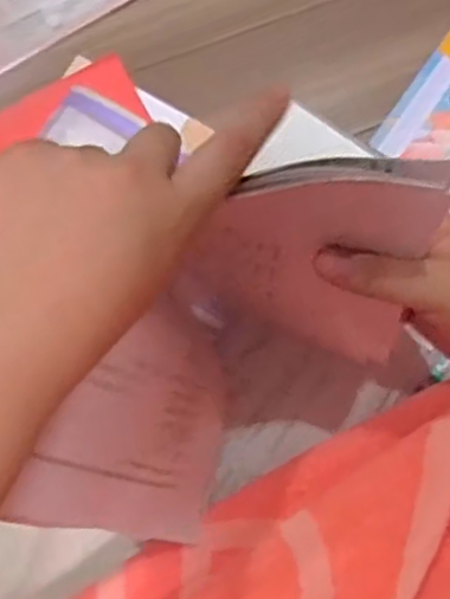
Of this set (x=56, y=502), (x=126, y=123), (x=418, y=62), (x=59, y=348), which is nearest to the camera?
(x=59, y=348)

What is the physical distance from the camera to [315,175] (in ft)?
0.977

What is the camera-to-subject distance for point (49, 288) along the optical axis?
0.259m

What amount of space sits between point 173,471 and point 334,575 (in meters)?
0.100

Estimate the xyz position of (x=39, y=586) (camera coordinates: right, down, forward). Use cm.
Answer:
(-11.7, 18.2, 50.7)

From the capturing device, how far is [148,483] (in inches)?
15.83

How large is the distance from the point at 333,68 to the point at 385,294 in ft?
0.960

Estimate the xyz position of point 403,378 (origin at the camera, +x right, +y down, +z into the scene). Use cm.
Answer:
(11.1, 4.9, 47.2)

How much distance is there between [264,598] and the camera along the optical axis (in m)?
0.403

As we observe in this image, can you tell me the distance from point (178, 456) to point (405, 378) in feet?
0.496

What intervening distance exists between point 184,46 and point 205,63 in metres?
0.022

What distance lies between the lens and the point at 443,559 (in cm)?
38.5

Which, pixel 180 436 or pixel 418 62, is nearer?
pixel 180 436

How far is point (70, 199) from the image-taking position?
27.1 centimetres

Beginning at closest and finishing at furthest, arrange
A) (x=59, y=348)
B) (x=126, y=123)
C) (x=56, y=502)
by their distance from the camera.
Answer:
1. (x=59, y=348)
2. (x=56, y=502)
3. (x=126, y=123)

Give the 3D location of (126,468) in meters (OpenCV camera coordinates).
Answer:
(-0.048, 0.082, 0.385)

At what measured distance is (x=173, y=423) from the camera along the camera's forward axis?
0.404 metres

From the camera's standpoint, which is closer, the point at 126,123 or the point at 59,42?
the point at 126,123

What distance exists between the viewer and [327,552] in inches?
15.94

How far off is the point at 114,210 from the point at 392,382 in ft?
0.846

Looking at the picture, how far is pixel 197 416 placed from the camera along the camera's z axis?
1.391 feet

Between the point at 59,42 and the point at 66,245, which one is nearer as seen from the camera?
the point at 66,245

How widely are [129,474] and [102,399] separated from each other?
0.057 m
